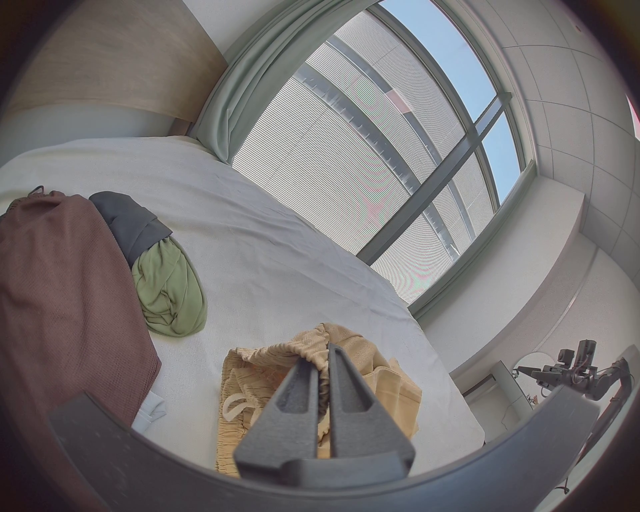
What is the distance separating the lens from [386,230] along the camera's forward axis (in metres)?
1.450

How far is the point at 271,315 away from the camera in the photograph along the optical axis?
0.316 meters

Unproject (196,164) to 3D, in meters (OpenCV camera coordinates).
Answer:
(-0.496, -0.371, 0.551)

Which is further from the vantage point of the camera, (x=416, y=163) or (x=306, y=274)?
(x=416, y=163)

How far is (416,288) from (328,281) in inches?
64.32

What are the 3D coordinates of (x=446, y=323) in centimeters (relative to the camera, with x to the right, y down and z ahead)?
(141.4, 74.4, 158.2)

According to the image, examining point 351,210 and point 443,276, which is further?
point 443,276

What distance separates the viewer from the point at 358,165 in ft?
3.780

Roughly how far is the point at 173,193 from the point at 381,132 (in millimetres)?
1306

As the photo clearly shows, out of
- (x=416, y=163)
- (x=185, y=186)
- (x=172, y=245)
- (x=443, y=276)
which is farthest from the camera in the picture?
(x=443, y=276)

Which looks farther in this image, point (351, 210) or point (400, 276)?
point (400, 276)

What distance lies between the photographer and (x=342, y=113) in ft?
3.060

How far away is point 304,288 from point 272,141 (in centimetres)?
97.1

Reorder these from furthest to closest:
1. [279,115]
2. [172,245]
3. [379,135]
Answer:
[379,135] → [279,115] → [172,245]

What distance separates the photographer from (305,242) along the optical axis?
0.778m

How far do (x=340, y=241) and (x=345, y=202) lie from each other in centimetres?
34.1

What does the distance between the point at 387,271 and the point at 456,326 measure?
3.404ft

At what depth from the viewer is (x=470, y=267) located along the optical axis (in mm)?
1598

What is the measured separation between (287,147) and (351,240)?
2.948ft

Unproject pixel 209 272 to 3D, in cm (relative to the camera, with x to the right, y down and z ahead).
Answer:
(-20.1, 2.9, 28.1)

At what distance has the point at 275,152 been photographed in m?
0.985

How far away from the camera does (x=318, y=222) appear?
4.354ft

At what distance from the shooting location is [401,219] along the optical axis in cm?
136.9
